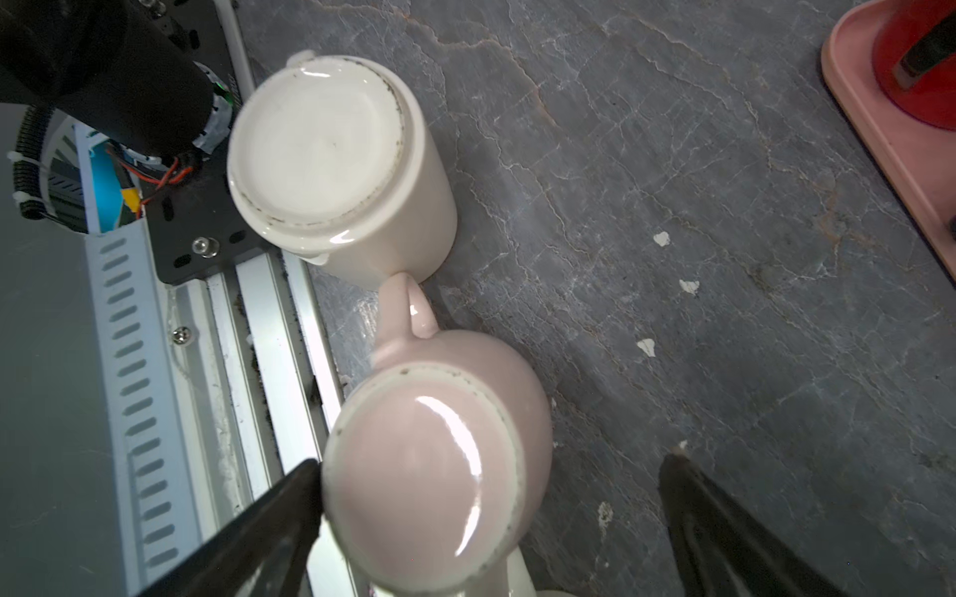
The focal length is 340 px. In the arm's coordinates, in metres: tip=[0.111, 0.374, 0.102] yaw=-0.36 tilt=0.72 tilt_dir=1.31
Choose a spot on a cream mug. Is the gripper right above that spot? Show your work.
Cream mug: pixel (340, 189)
Spot straight below the gripper: (487, 479)
Error right in the picture ≈ -0.057 m
Error up in the picture ≈ 0.091 m
Picture right, in the arm's axes = (cos(yaw), sin(yaw)) = (cos(-0.36), sin(-0.36)) = (0.936, -0.352)
Picture up, in the arm's axes = (-sin(yaw), cos(yaw)) = (0.352, 0.936)
Move = error right × picture right + error up × picture up = -0.057 × (0.936, -0.352) + 0.091 × (0.352, 0.936) = (-0.021, 0.105) m
Goal = tip + move = (0.111, 0.374) + (-0.021, 0.105) = (0.090, 0.479) m
Length of the move = √((-0.021)² + 0.105²) = 0.107 m
Lined up (within 0.02 m)? 0.107 ≥ 0.02, so no
